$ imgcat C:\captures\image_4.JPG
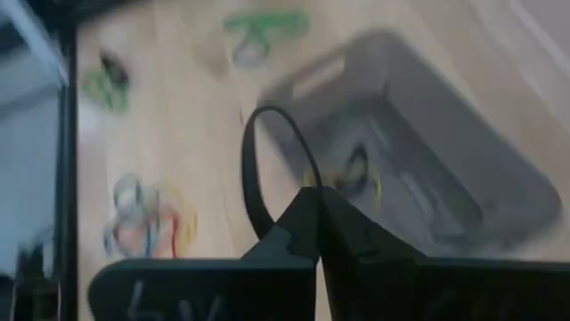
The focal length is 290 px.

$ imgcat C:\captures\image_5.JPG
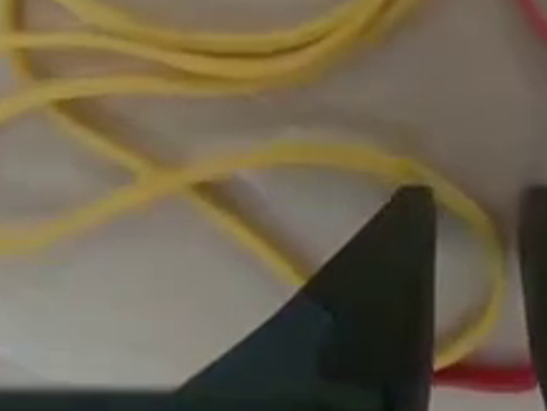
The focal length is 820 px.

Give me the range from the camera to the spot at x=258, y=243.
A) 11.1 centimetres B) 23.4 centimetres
A
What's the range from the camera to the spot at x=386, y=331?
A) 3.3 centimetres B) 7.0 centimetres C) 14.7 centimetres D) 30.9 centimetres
B
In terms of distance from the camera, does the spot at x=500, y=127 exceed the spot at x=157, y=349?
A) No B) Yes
A
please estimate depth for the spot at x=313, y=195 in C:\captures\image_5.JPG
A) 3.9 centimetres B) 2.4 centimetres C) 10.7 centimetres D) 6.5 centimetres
C
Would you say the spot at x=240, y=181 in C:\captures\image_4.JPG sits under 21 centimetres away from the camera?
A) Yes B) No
B
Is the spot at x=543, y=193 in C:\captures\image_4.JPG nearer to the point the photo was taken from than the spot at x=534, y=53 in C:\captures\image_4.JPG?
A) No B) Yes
B
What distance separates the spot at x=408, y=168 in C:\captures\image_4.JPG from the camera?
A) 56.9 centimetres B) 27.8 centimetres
B
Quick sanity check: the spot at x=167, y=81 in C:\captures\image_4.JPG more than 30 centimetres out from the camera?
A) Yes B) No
A
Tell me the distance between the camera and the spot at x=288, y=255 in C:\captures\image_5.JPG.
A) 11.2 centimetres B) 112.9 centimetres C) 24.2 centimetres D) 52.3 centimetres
A
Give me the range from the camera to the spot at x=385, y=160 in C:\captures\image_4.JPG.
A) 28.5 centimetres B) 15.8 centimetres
A
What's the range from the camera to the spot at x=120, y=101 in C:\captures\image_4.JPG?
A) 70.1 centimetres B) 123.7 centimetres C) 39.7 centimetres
C
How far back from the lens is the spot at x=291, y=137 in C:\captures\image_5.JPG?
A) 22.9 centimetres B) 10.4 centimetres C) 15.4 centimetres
B
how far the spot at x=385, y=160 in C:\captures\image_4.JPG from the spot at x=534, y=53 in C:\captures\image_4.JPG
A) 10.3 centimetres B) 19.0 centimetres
B
